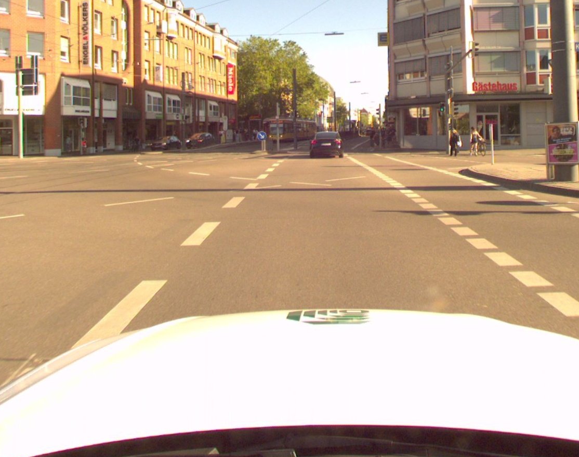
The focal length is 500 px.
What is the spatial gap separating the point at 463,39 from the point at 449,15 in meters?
2.17

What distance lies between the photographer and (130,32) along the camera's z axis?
53003 mm

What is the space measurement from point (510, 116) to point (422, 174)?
28.5 meters

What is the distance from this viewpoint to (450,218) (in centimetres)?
782

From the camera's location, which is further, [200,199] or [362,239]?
[200,199]

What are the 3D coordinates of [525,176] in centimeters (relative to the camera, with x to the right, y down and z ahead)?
(575, -123, 1189)

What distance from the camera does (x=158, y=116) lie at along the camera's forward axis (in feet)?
188

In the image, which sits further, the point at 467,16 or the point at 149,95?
the point at 149,95

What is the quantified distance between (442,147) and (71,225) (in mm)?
30887

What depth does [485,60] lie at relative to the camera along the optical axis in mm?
31668

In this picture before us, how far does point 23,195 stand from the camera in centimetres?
1382

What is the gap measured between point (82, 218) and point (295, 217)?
151 inches

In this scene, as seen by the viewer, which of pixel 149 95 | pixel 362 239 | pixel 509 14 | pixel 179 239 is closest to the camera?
pixel 362 239

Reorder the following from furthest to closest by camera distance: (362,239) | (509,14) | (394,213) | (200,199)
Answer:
(509,14), (200,199), (394,213), (362,239)

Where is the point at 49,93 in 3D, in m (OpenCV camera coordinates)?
(-19.10, -10.67, 40.36)

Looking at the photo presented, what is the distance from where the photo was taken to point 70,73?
42.2m

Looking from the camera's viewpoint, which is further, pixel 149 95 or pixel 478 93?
pixel 149 95

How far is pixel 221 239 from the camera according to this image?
7.05m

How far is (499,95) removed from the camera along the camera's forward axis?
31175 millimetres

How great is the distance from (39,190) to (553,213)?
13495 mm

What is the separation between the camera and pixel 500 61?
104ft

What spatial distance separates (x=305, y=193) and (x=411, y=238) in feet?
16.6

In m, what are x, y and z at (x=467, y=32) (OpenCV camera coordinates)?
(11.97, -12.74, 31.20)
